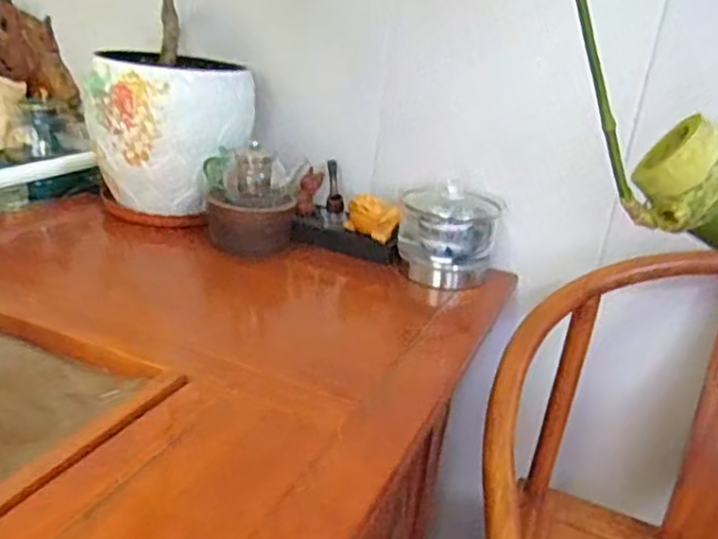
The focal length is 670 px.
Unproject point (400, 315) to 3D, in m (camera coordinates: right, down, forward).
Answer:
(0.062, 0.070, 1.022)

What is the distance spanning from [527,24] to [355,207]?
0.38m

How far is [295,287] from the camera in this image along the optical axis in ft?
3.86

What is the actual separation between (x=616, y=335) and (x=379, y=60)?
24.82 inches

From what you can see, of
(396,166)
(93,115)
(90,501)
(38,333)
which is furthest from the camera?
(396,166)

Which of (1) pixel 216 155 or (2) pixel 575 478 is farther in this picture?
(2) pixel 575 478

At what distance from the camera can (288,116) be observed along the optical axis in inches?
49.16

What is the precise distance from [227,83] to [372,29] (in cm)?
26.6

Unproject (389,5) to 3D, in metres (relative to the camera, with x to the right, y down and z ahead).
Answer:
(0.051, -0.438, 1.112)

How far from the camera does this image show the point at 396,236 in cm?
107.7

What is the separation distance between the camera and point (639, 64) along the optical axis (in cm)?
100.0

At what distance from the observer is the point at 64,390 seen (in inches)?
28.59

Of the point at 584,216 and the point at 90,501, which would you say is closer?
the point at 90,501

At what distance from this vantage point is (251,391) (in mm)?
698

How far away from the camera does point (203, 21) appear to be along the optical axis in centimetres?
123.1

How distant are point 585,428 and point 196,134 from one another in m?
0.84

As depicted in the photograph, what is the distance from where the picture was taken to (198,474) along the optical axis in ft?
1.83

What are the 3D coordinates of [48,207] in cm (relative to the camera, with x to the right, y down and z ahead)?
(-56.9, -11.3, 123.1)

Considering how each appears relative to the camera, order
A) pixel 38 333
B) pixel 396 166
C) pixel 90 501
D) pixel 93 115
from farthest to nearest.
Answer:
pixel 396 166 → pixel 93 115 → pixel 38 333 → pixel 90 501

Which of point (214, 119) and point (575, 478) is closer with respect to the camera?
point (214, 119)

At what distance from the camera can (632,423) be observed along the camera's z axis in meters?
1.18

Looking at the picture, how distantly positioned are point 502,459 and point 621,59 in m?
0.64

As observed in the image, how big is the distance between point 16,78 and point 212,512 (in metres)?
1.27
